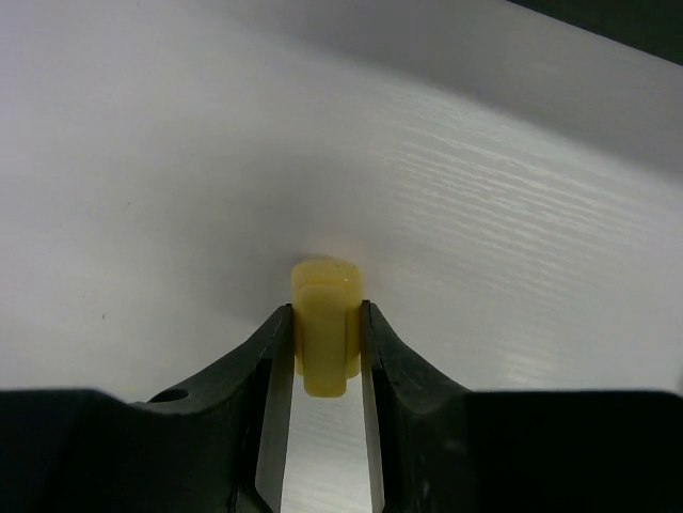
### In this picture, how far from the camera is the point at (139, 359)? Use inches.
7.1

### How much farther than the point at (624, 62) is the point at (138, 263) from the camera? Use inches.
1.2

### Camera-to-point at (607, 88) range? Use inches.
5.6

### What is the distance between the camera and the point at (561, 253)? Use inches.
6.2

